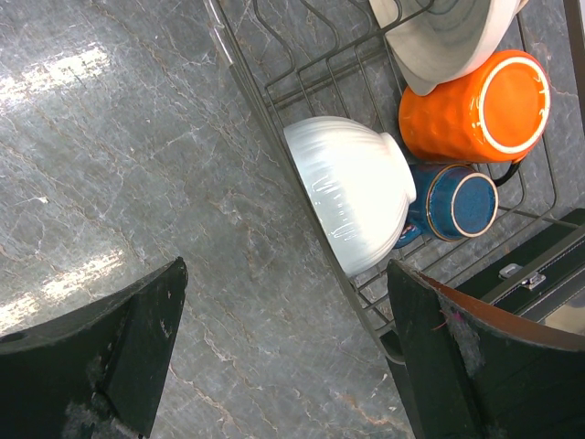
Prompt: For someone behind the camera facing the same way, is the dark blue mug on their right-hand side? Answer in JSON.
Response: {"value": "yes"}

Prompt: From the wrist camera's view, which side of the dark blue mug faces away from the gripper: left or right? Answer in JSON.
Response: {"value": "right"}

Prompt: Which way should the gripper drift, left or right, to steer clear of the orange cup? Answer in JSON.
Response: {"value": "left"}

